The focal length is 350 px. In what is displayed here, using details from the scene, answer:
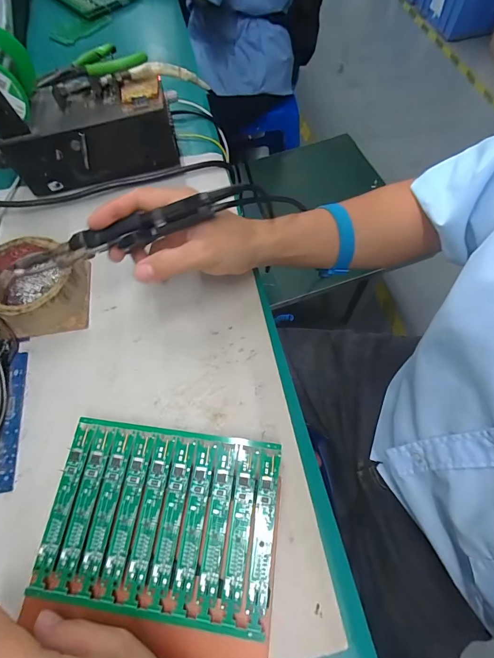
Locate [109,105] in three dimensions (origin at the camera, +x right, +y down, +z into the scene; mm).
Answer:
(-147, -239, 364)

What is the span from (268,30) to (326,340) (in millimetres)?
732

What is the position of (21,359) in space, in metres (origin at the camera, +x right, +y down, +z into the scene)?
(-0.213, 0.029, 0.322)

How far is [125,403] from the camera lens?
0.303m

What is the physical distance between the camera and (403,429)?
1.244 ft

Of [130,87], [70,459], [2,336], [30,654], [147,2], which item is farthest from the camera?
[147,2]

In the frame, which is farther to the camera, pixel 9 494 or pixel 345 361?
pixel 345 361

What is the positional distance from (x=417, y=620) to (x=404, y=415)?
0.751 feet

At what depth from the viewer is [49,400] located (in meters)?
0.304

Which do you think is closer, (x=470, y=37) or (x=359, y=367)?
(x=359, y=367)

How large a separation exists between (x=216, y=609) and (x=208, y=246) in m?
0.262

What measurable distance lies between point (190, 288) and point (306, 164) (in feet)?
2.072

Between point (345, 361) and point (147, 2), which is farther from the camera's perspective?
point (147, 2)

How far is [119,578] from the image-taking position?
0.786 ft

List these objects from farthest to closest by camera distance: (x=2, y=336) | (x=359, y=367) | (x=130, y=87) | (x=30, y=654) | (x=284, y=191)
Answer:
(x=284, y=191) > (x=359, y=367) > (x=130, y=87) > (x=2, y=336) > (x=30, y=654)

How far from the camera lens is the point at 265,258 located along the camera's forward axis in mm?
331

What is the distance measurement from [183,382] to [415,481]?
26.3cm

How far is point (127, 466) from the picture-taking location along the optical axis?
0.881 ft

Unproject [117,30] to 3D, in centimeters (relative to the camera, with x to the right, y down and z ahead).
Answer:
(-22.0, -50.6, 58.0)

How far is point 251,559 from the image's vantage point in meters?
0.240

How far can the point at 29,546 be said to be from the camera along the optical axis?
0.847 feet

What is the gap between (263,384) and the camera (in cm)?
30.7

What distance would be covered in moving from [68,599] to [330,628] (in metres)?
0.178
